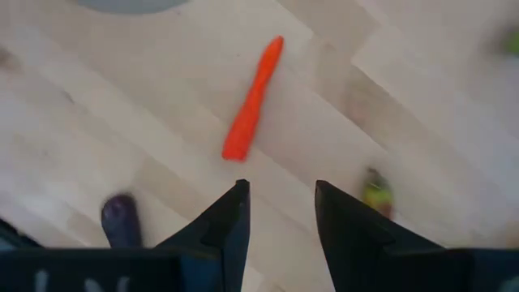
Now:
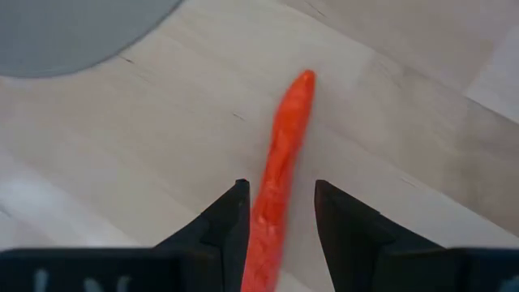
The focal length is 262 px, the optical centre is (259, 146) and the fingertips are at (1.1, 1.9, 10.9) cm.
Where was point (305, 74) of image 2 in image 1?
[278, 37]
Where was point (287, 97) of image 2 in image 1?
[268, 48]
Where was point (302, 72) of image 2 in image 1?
[277, 36]
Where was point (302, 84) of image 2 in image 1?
[276, 43]
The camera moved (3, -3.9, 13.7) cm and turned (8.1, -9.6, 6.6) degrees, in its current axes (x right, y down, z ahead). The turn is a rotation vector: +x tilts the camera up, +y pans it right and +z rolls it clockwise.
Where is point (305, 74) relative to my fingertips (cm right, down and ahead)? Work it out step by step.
Same point in image 1: (278, 37)
Lens distortion: small
Without the rotation = (278, 37) rotated by (-8.1, 9.6, -6.6) degrees = (311, 73)
Disparity in x = 311 - 305 = 6 px, too small to triangulate
Depth by eye ≈ 13.6 cm
Right of the camera = (x - centre x) · depth / focal length = (305 - 259) · 13.6 / 262 = 2.4 cm
Down from the camera = (y - centre y) · depth / focal length = (74 - 146) · 13.6 / 262 = -3.7 cm
From the fingertips = (right, down, depth) - fingertips = (2.4, -3.7, 13.6) - (1.1, 1.9, 10.9) = (1.3, -5.6, 2.7) cm
Between the fingers? no
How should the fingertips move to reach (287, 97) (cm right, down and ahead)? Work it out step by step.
Same point in image 1: (268, 48)
Lens distortion: small, but the shift is too small to rely on once the turn is undone
Depth by eye ≈ 13.8 cm
Right of the camera = (x - centre x) · depth / focal length = (287 - 259) · 13.8 / 262 = 1.5 cm
Down from the camera = (y - centre y) · depth / focal length = (97 - 146) · 13.8 / 262 = -2.6 cm
From the fingertips = (right, down, depth) - fingertips = (1.5, -2.6, 13.8) - (1.1, 1.9, 10.9) = (0.4, -4.5, 2.9) cm
Between the fingers? no
